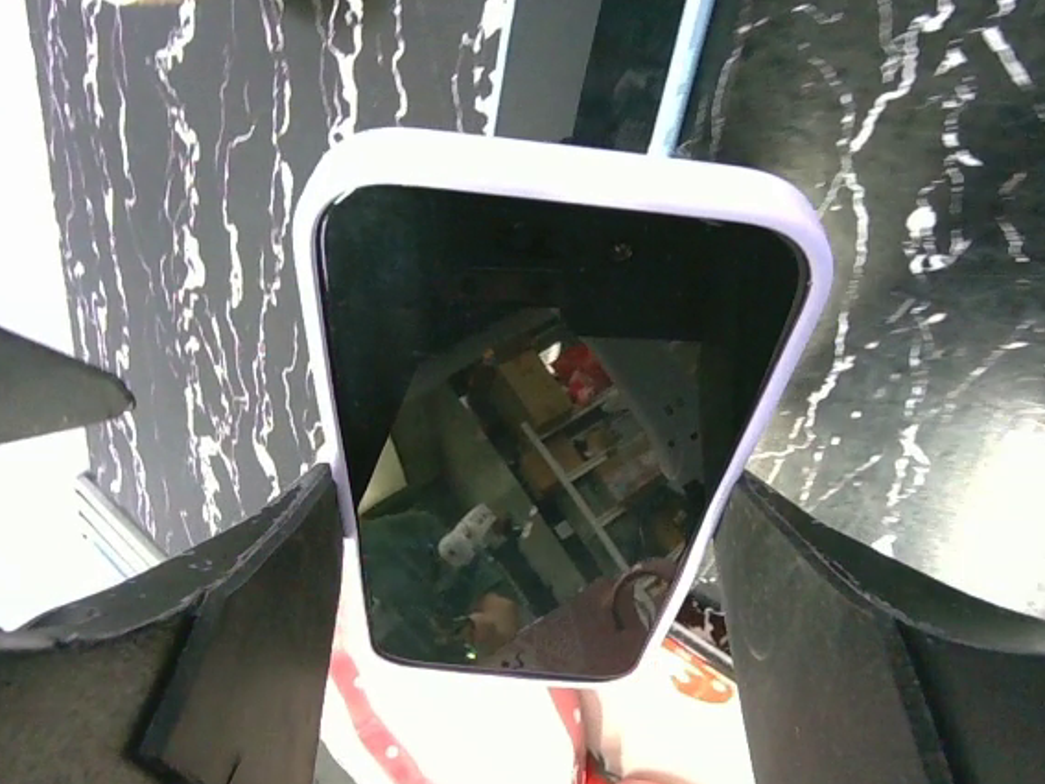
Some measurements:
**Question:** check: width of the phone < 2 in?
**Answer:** nope

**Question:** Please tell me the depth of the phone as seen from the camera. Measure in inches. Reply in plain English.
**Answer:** From the viewpoint of this photo, the phone is 4.3 in away.

